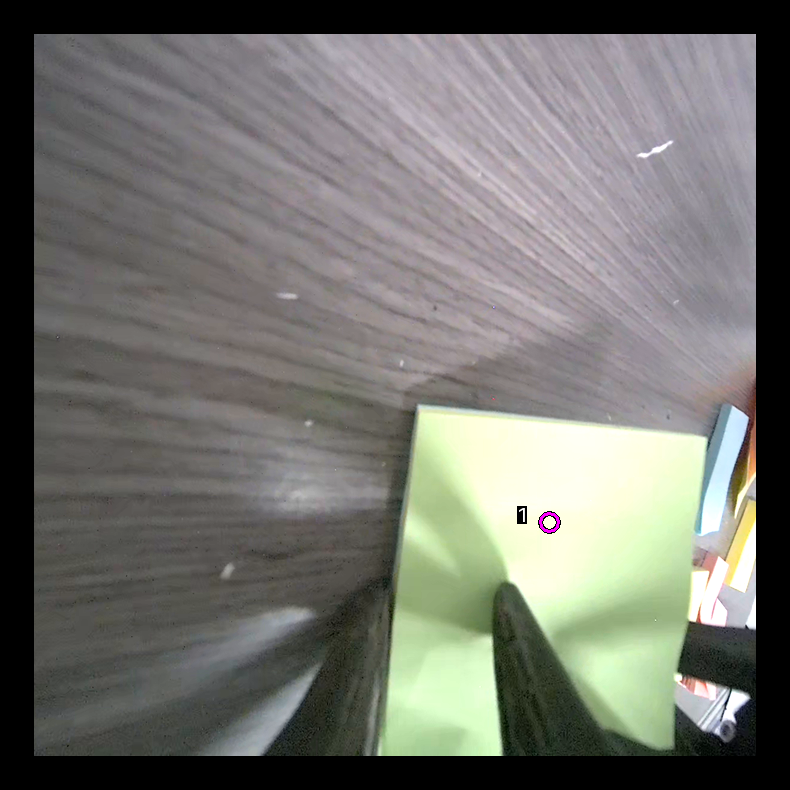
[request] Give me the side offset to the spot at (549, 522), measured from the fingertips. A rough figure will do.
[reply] For the spot at (549, 522): 27 mm to the right.
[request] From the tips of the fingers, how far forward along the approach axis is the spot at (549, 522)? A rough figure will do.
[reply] Approx. 7 mm.
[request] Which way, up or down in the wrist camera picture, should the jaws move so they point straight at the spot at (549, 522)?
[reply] Move the hand up.
